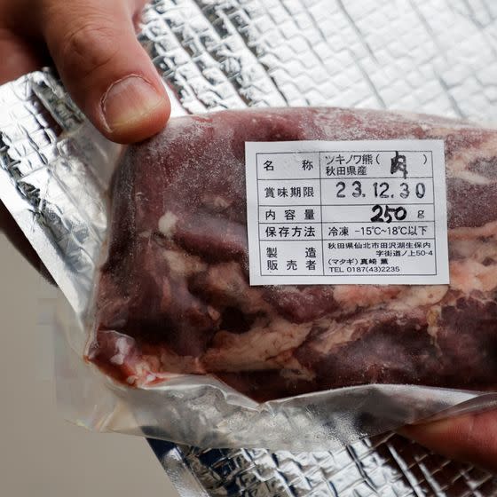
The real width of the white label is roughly 2.2 inches.
